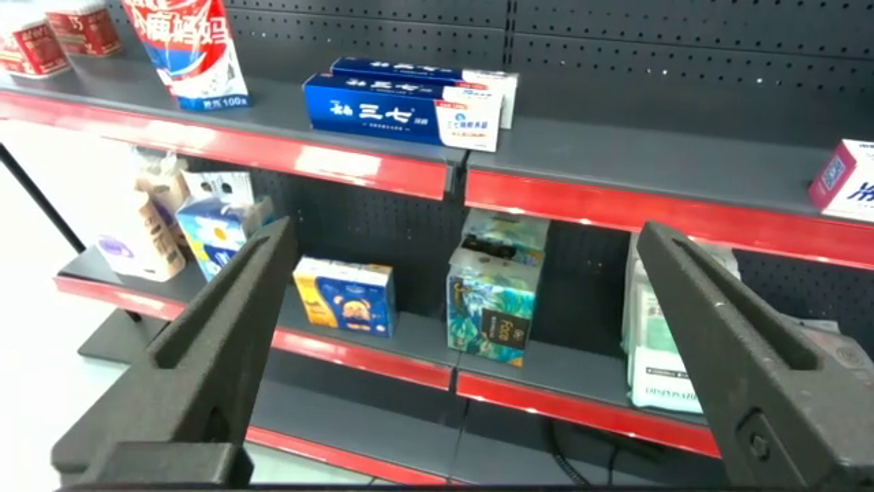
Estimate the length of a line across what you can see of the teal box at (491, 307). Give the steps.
Actual size ≈ 12.9 cm
Endpoints: (448, 297), (531, 317)
Size in the image = √((531 - 448)² + (317 - 297)²) = 85 px
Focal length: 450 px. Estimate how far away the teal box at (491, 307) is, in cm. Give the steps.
Depth = focal length · actual size / size in the image = 450 · 12.9 / 85 = 68.3 cm
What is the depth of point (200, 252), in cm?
80.0
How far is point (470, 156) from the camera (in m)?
0.50
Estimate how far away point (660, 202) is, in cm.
45.1
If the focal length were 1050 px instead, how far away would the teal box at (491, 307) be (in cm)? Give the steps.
Depth = focal length · actual size / size in the image = 1050 · 12.9 / 85 = 159.4 cm
